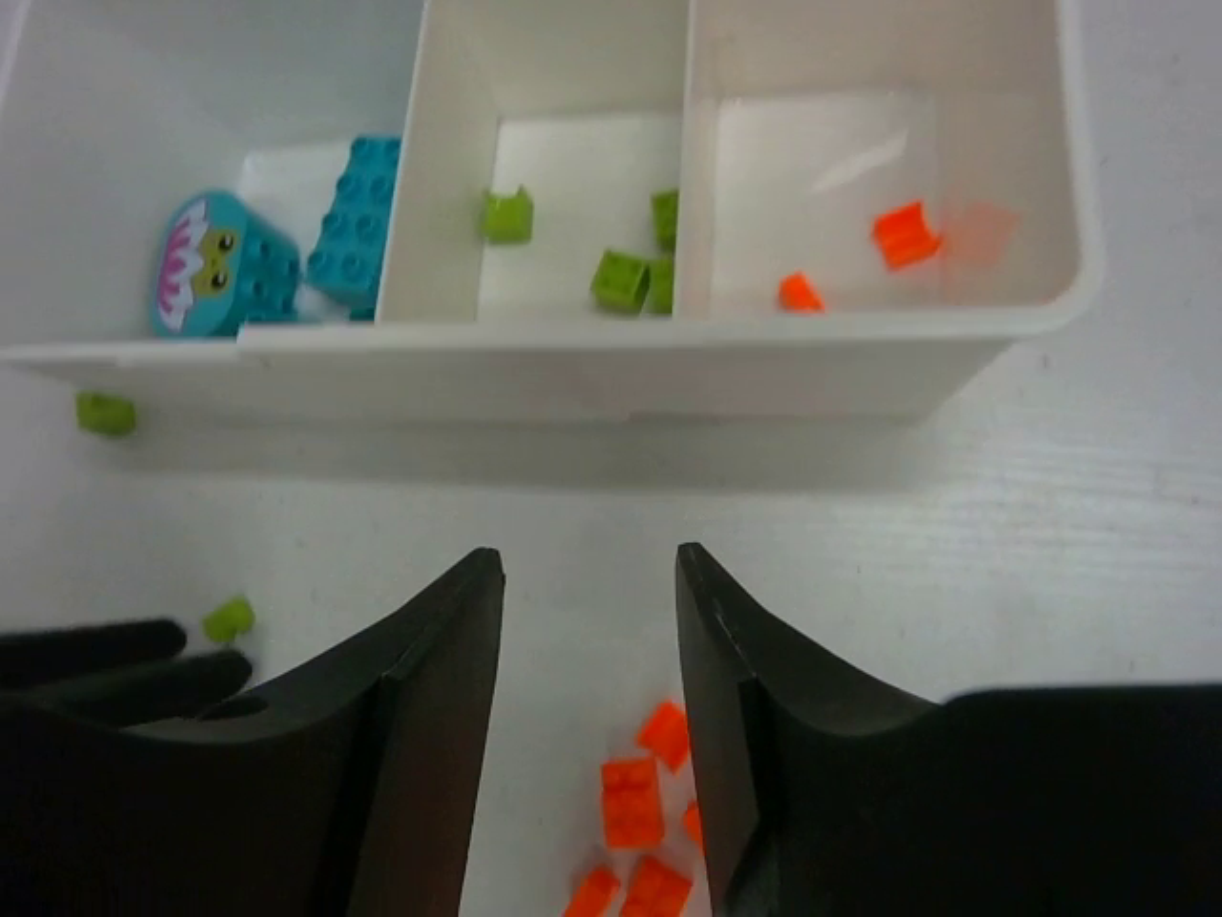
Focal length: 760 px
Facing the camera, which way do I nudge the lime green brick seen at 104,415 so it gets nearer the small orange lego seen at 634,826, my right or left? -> Left.
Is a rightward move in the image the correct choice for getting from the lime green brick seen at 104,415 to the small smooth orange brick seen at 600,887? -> Yes.
